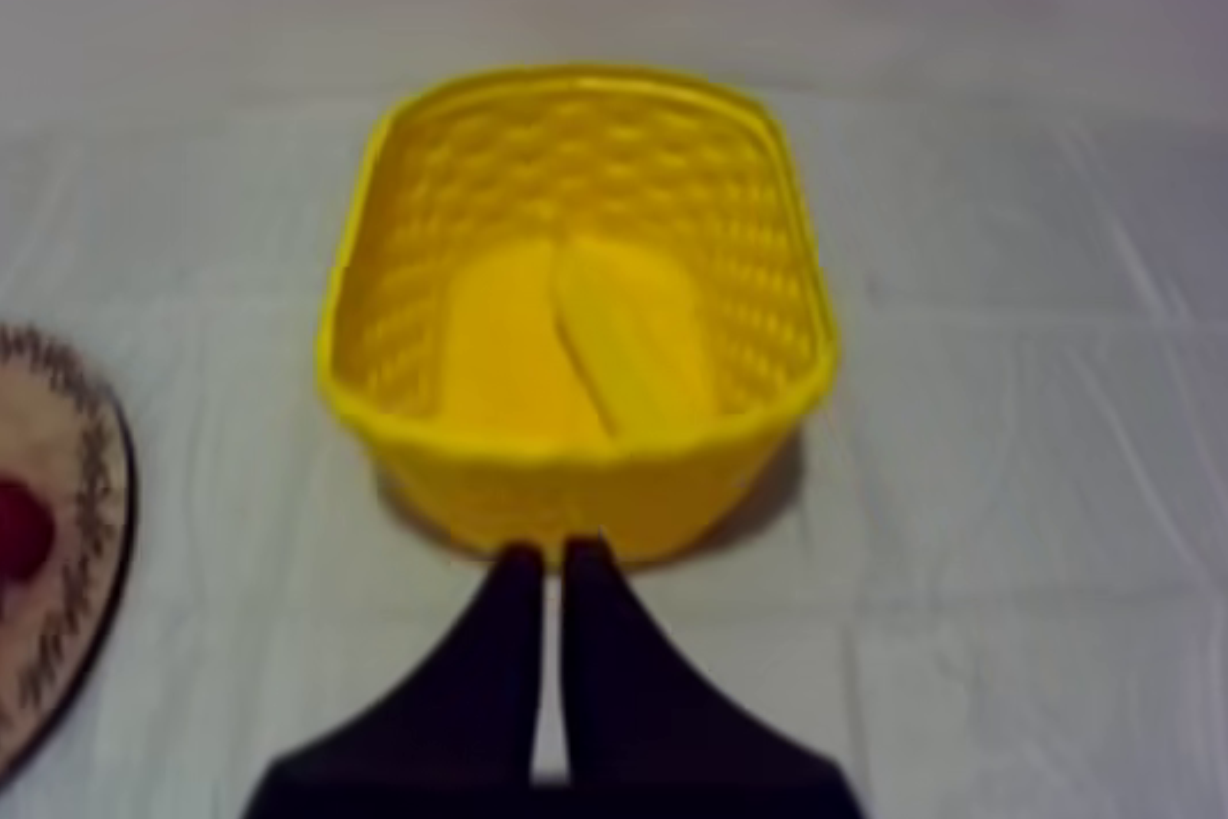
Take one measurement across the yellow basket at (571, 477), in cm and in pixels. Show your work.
Physical size ≈ 18.2 cm
Opposite edges: (329, 280), (837, 349)
Size in the image = √((837 - 329)² + (349 - 280)²) = 513 px
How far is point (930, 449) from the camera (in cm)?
39.7
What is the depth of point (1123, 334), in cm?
44.0
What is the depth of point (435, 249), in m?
0.429
